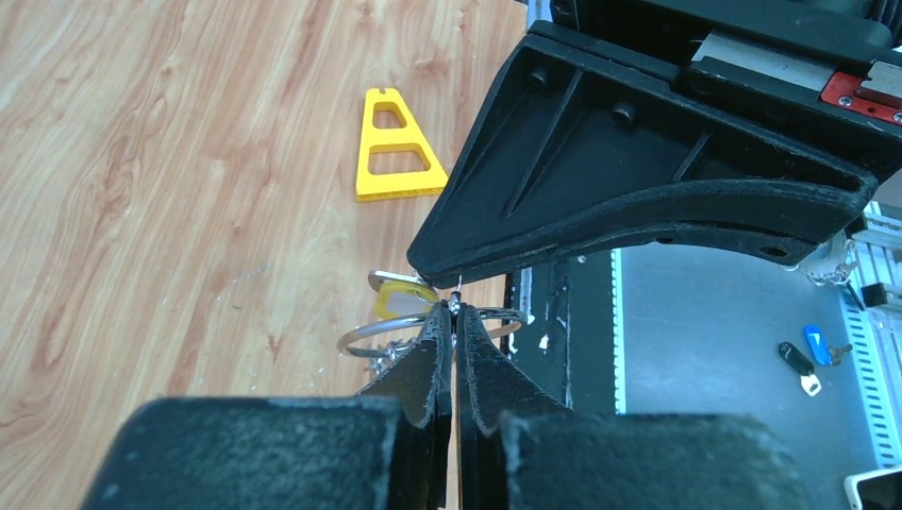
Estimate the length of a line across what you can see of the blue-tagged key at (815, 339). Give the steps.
Actual span ~ 5.1 cm
Edges: (809, 324), (826, 365)
Apparent span = sqrt((826 - 809)**2 + (365 - 324)**2) = 44 px
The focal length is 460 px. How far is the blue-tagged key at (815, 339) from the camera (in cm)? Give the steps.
Depth = focal length * actual span / apparent span = 460 * 5.1 / 44 = 53.3 cm
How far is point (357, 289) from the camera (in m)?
0.427
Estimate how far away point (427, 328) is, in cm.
12.0
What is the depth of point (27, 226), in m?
0.368
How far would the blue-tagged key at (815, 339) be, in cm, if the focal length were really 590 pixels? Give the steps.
Depth = focal length * actual span / apparent span = 590 * 5.1 / 44 = 68.4 cm
